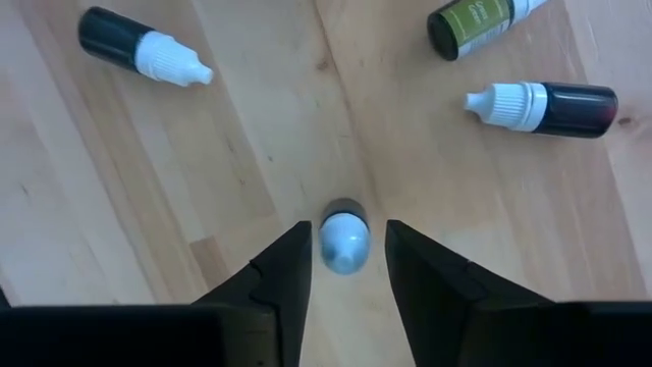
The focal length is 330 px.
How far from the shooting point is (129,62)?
0.401ft

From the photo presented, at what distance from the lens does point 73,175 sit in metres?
0.15

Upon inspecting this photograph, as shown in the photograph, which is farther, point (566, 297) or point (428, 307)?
point (566, 297)

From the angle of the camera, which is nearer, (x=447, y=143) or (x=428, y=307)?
(x=428, y=307)

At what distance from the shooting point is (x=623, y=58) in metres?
0.12

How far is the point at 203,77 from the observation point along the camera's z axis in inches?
5.02

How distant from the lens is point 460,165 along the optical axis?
0.442 ft

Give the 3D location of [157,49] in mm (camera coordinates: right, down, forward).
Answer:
(-61, -49, 121)

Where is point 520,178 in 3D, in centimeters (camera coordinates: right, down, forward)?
(8.0, -0.1, 13.4)

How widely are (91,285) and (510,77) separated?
20.6cm

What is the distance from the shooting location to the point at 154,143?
0.468 feet

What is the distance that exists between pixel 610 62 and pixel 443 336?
128 millimetres

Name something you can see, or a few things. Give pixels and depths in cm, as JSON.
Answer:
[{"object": "small white-capped bottle", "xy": [342, 237], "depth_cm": 10.3}]

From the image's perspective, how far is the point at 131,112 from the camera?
0.464 feet

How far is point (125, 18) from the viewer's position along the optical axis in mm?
122

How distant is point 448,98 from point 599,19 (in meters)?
0.06

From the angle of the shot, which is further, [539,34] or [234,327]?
[539,34]

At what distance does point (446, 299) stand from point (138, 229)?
13.6 centimetres
